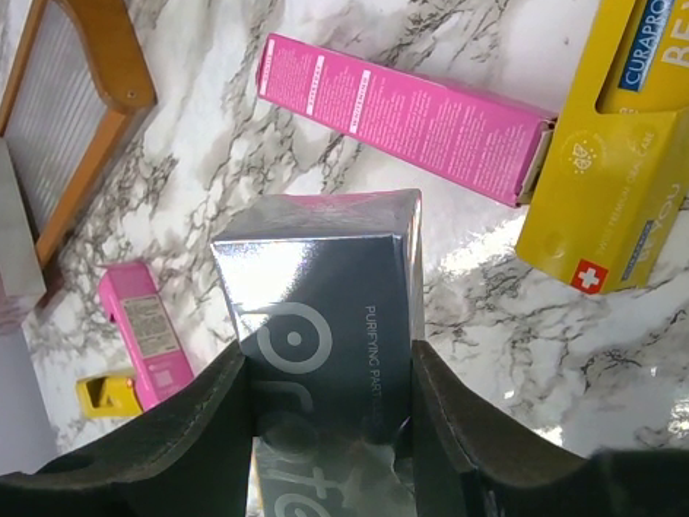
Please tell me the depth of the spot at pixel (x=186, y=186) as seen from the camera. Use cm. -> 43.8cm
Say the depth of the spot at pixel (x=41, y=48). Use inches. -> 22.6in
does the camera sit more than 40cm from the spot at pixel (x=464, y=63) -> no
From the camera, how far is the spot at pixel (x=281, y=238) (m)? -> 0.118m
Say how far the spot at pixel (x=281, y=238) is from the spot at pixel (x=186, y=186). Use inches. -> 13.4in
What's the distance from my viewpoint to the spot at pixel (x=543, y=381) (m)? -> 0.246m
